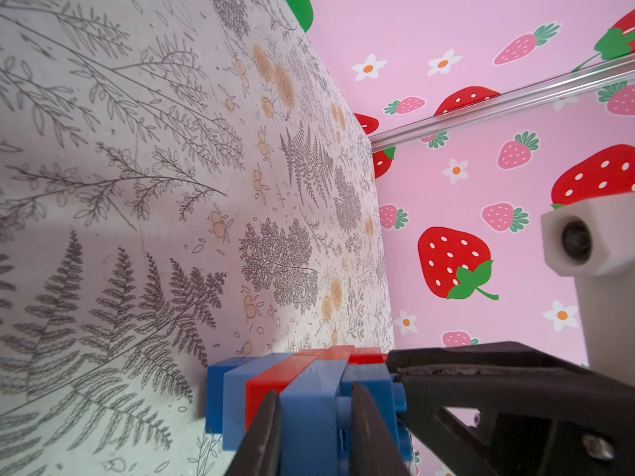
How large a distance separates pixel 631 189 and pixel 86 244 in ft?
2.92

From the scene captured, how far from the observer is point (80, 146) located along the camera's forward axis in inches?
4.49

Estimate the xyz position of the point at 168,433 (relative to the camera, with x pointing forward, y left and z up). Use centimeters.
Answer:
(12.8, 7.3, -9.0)

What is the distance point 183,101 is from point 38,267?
0.12 meters

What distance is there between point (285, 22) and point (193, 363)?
362 mm

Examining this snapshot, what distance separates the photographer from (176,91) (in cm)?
16.4

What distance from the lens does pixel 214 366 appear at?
149 millimetres

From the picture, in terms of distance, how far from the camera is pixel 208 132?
183mm

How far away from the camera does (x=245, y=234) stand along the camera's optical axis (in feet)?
0.67

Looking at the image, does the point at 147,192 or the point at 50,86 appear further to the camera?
the point at 147,192

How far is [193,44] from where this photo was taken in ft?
0.60

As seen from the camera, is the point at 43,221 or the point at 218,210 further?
the point at 218,210

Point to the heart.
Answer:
[274, 379]

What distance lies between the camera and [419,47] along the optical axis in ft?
1.62

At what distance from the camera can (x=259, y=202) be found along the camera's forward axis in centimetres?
22.4

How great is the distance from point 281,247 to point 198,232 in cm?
9.3

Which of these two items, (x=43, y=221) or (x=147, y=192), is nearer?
(x=43, y=221)

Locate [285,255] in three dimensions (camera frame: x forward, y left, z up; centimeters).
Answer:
(25.0, 3.0, -1.6)
